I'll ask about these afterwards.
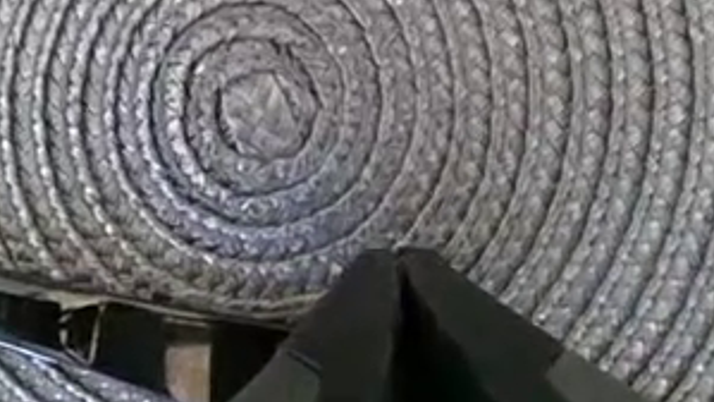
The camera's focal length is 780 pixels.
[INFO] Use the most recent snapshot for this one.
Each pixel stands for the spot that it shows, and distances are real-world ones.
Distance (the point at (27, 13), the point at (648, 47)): 0.09 meters.
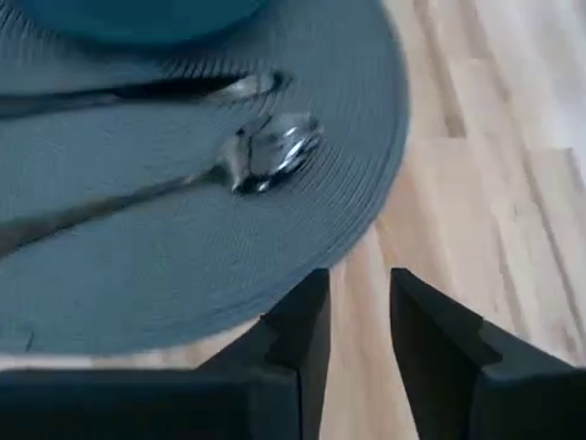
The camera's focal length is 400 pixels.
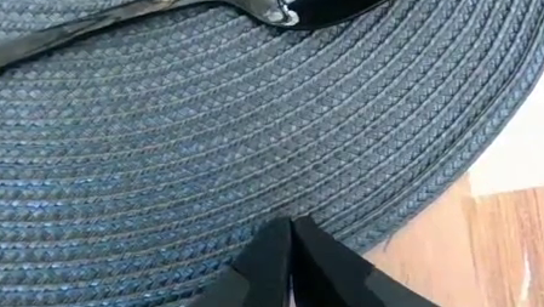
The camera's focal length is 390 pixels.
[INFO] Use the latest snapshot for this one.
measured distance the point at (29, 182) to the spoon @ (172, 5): 0.06 meters.
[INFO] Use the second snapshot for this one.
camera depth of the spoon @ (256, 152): 0.25 meters.
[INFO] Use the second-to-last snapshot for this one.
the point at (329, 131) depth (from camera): 0.26 meters.
